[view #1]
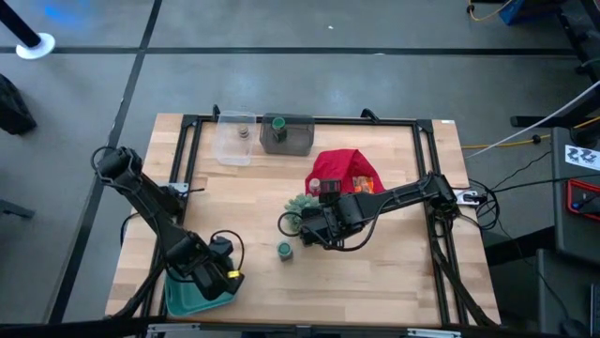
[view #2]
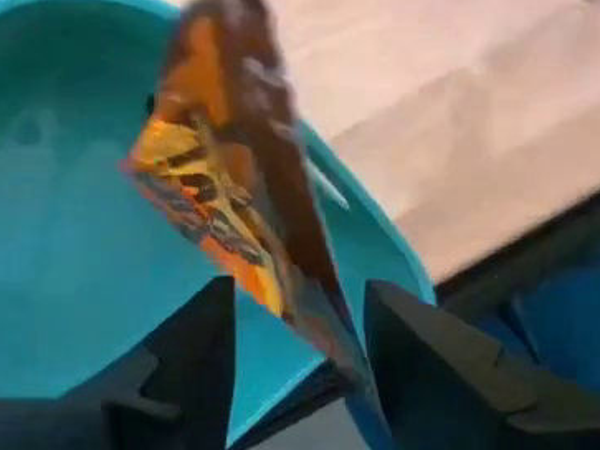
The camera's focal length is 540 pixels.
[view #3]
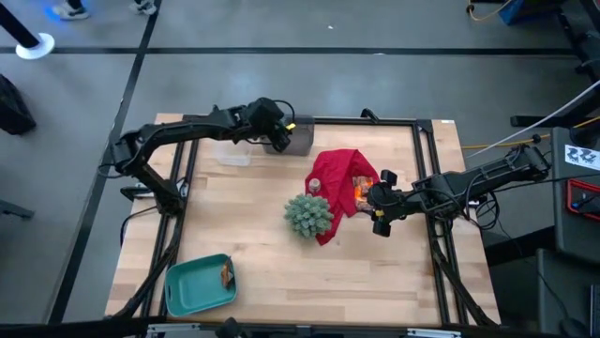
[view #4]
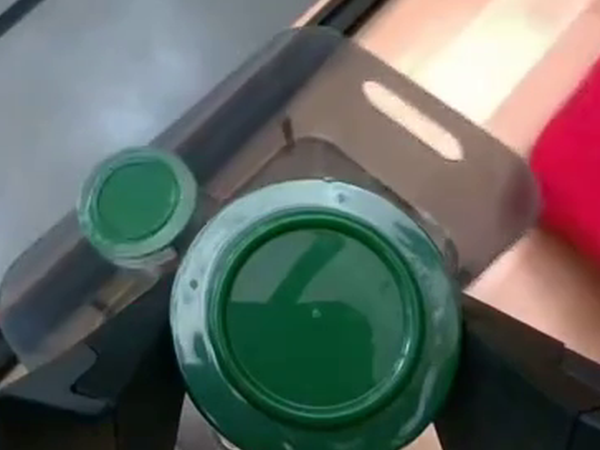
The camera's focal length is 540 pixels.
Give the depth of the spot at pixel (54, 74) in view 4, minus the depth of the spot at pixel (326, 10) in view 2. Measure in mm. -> 1270 mm
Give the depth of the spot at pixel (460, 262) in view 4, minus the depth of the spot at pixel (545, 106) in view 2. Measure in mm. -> 56 mm
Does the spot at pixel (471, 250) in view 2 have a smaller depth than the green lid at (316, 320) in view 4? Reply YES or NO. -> NO
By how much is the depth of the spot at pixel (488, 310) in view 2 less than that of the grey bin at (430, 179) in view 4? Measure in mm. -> 61 mm
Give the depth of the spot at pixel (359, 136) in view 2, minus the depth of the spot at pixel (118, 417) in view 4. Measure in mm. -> 155 mm
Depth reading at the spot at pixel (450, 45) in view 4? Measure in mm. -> ~351 mm
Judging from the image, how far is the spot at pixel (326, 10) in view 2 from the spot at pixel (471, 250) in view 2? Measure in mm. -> ~134 mm
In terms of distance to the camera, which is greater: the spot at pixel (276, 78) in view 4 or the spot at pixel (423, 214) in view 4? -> The spot at pixel (423, 214) in view 4
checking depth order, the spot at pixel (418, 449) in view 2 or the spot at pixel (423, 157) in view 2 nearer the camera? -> The spot at pixel (418, 449) in view 2
